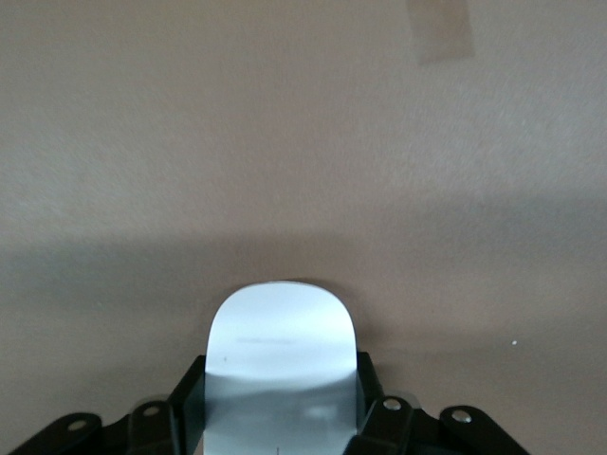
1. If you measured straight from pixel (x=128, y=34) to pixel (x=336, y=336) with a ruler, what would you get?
14.9 cm
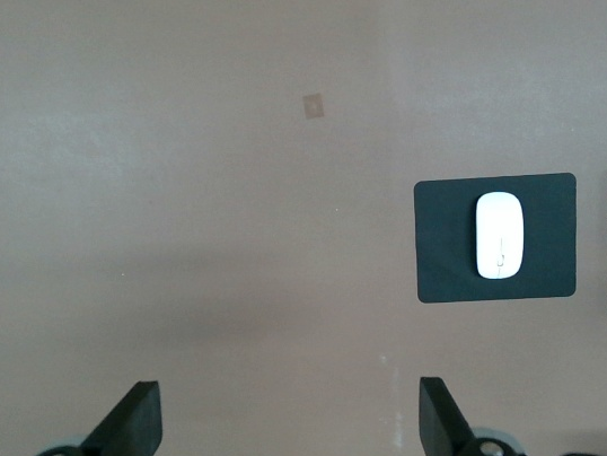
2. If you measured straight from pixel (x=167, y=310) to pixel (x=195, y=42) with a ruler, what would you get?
36.0 cm
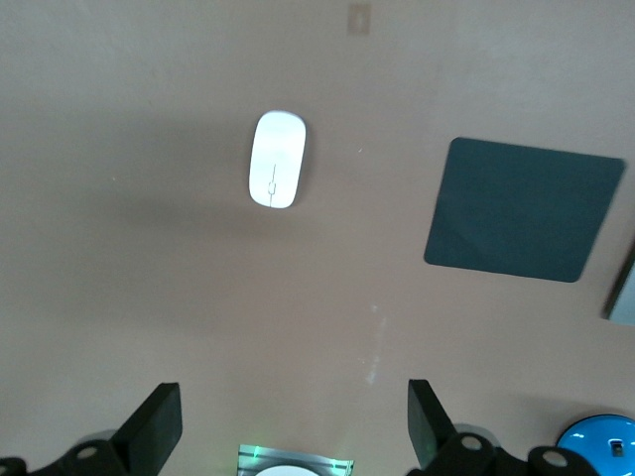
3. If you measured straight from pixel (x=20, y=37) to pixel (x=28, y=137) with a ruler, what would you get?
11.0 cm
